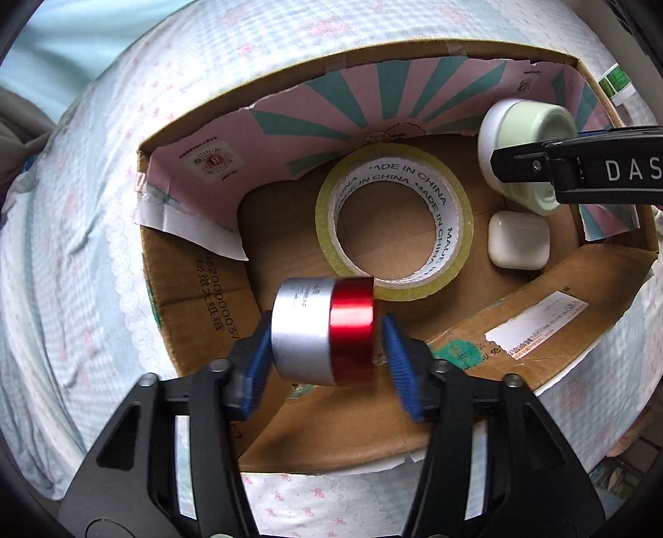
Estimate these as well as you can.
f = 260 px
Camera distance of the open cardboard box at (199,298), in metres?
About 0.117m.
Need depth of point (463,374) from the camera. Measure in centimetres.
6.9cm.
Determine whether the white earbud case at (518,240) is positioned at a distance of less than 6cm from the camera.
no
